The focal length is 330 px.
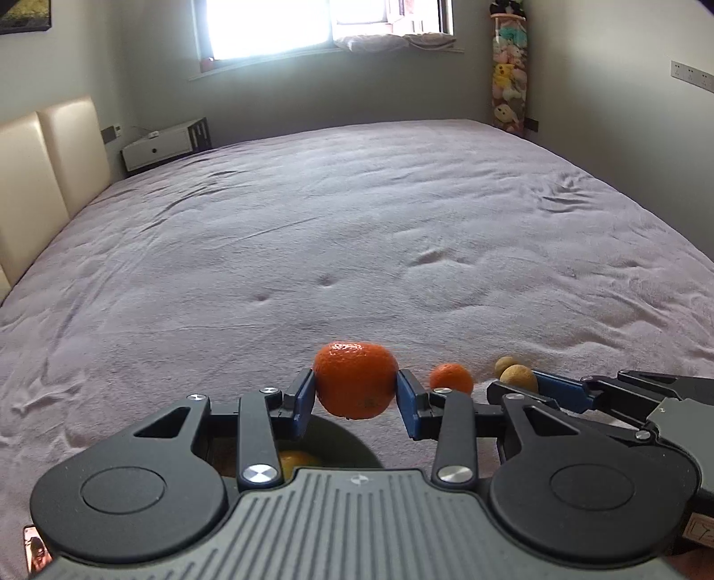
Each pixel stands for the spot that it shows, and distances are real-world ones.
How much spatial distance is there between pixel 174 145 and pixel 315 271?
1.625 m

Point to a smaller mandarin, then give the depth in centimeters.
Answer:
(450, 378), 31.3 centimeters

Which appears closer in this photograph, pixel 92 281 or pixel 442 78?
pixel 92 281

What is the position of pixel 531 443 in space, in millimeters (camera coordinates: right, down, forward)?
(42, 35, 67)

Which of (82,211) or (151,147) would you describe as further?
(151,147)

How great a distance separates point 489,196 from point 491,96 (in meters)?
1.934

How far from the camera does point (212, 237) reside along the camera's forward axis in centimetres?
66.0

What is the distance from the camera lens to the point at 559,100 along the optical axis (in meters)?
1.601

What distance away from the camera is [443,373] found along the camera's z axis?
1.044ft

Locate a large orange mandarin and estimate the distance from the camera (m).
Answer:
(355, 379), 0.147 m

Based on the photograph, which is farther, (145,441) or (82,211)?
(82,211)

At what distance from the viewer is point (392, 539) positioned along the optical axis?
0.147ft

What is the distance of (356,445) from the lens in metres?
0.235

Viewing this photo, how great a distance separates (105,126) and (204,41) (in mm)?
873

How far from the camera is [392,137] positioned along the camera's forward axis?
3.779ft

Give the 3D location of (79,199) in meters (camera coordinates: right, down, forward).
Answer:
(-1.212, -0.430, 1.020)

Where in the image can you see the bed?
(357, 223)

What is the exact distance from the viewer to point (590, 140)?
1.489 metres

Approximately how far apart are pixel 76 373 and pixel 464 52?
8.586 ft

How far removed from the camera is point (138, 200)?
97.6 cm
